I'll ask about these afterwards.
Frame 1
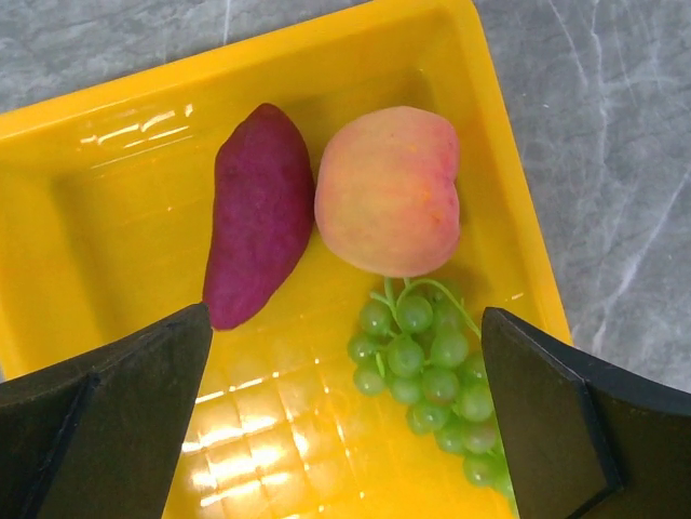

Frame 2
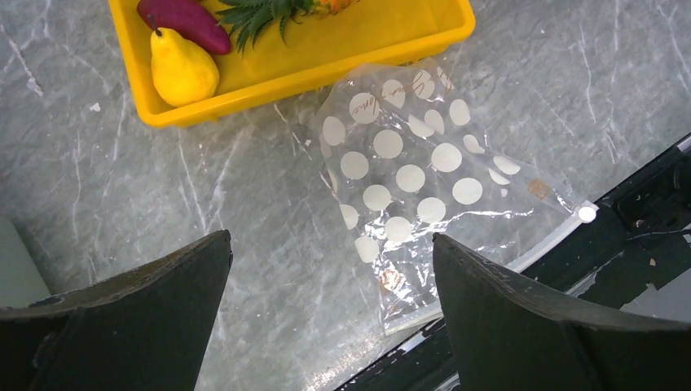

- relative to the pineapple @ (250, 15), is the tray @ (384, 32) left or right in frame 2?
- right
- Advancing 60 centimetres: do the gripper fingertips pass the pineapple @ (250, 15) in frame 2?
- yep
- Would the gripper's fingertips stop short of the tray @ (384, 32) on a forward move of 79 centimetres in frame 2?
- nope
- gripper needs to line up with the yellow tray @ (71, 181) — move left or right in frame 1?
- left
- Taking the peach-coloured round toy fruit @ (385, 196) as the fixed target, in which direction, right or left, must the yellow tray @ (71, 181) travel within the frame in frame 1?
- right
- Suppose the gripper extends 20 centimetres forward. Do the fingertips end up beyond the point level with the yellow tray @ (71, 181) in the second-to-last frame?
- yep
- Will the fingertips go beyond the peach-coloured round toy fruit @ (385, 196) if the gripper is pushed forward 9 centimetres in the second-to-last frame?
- yep
